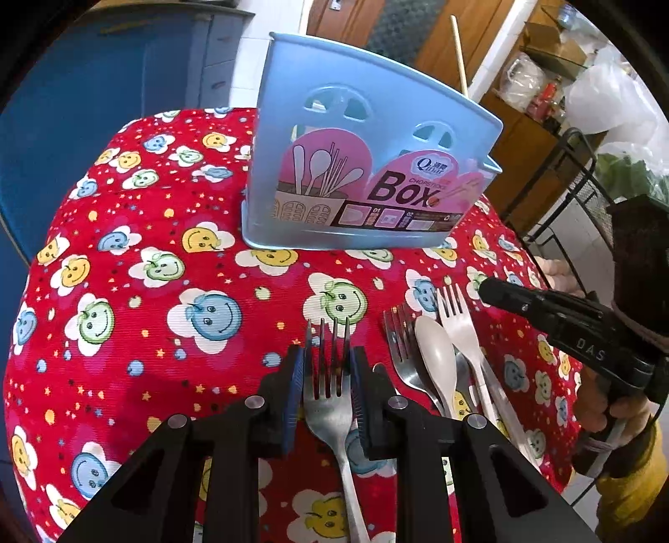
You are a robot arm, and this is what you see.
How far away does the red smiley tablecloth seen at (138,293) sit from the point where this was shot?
Close to 11.9 centimetres.

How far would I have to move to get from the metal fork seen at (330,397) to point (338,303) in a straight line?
My estimate is 5.5 centimetres.

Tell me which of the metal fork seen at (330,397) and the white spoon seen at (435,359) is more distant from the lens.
The white spoon lies farther out.

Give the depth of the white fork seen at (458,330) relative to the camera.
Approximately 17.3 centimetres.

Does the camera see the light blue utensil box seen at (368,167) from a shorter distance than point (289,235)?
yes

